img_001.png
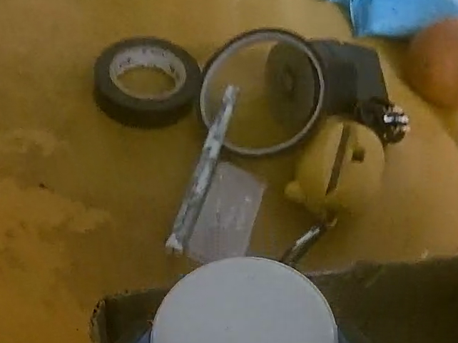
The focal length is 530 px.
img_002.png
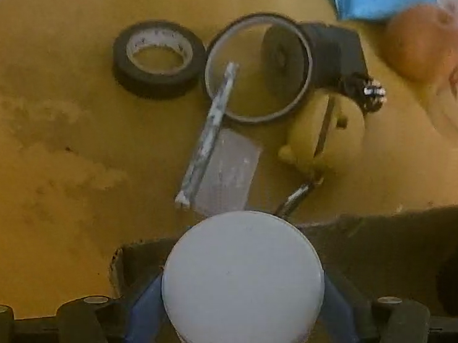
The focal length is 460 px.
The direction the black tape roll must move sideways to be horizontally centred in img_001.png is right.
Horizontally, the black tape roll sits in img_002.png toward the left.
